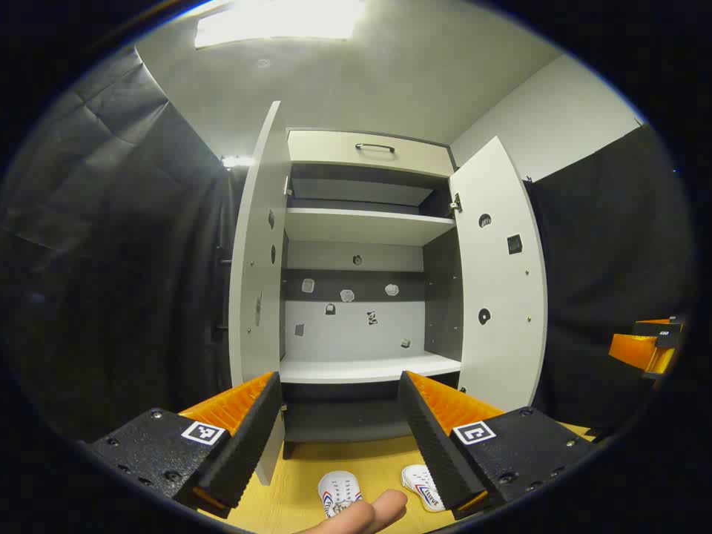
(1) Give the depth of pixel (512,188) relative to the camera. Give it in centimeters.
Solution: approx. 37 cm
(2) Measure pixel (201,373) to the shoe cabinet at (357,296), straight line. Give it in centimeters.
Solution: approx. 73 cm
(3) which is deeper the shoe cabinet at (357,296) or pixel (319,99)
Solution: pixel (319,99)
